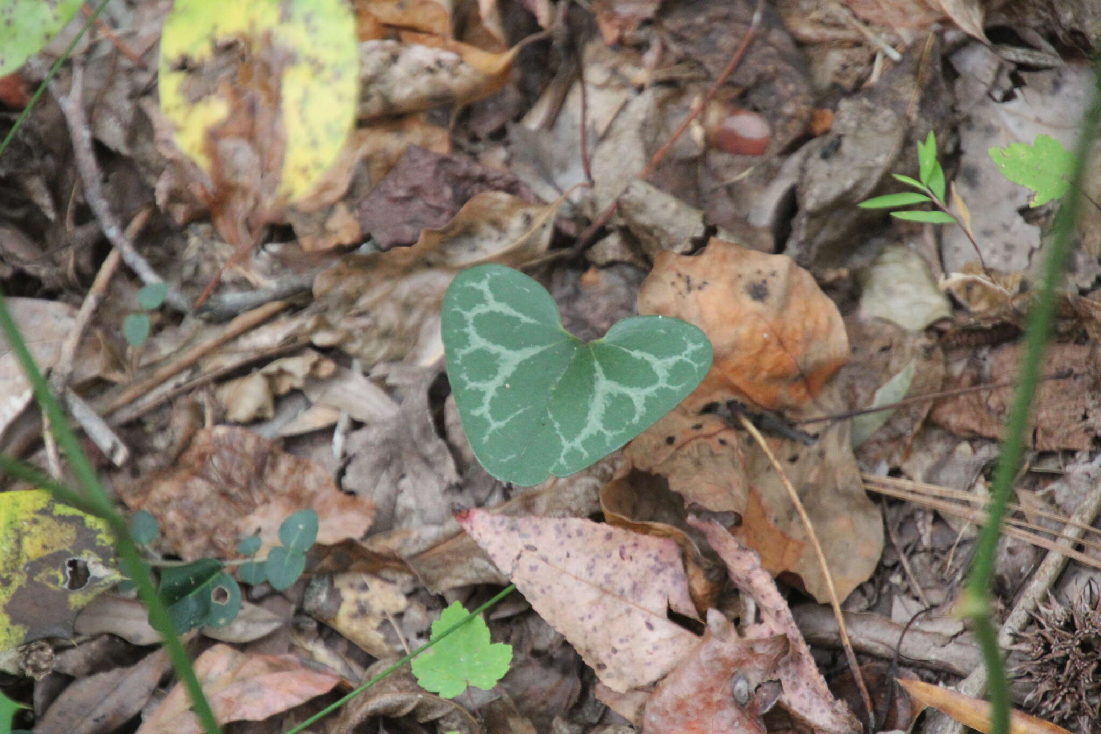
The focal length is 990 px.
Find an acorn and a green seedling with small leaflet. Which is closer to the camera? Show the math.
Acorn: pixel (736, 129), depth: about 29.3 cm
Green seedling with small leaflet: pixel (216, 583), depth: about 25.2 cm
Compare the depths: 25.2 < 29.3
Closer to the camera: green seedling with small leaflet
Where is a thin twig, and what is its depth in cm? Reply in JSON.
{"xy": [929, 396], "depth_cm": 24.4}
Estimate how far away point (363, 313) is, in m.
0.285
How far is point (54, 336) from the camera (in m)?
0.298
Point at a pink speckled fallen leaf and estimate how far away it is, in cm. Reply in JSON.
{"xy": [597, 589], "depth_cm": 22.8}
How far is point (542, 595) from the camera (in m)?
0.228
